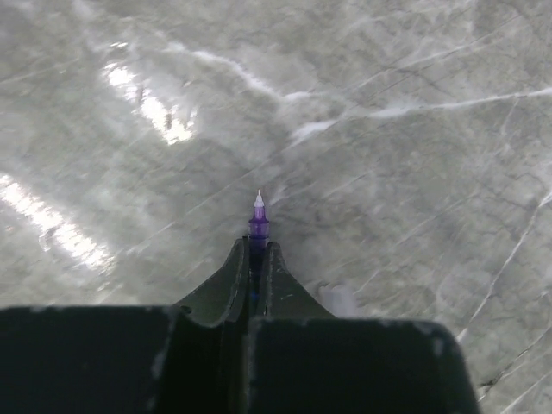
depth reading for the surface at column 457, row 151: 7 inches
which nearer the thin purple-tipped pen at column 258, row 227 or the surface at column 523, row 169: the thin purple-tipped pen at column 258, row 227
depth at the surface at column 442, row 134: 6 inches
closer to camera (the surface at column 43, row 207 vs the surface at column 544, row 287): the surface at column 43, row 207
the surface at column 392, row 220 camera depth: 7 inches
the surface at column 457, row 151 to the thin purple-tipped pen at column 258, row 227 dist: 4 inches
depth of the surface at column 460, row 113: 6 inches
